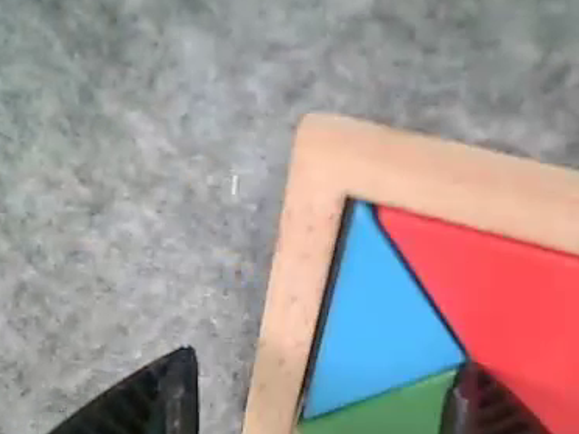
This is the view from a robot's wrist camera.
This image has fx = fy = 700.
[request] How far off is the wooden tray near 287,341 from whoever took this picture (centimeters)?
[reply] Approximately 14.9 centimeters
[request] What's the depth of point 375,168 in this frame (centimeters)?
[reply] Approximately 12.9 centimeters
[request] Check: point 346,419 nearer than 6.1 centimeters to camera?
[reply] No
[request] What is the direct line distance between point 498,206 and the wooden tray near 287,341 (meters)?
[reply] Approximately 0.051 meters
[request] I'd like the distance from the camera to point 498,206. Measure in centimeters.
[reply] Approximately 12.8 centimeters
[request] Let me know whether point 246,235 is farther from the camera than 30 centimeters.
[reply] No
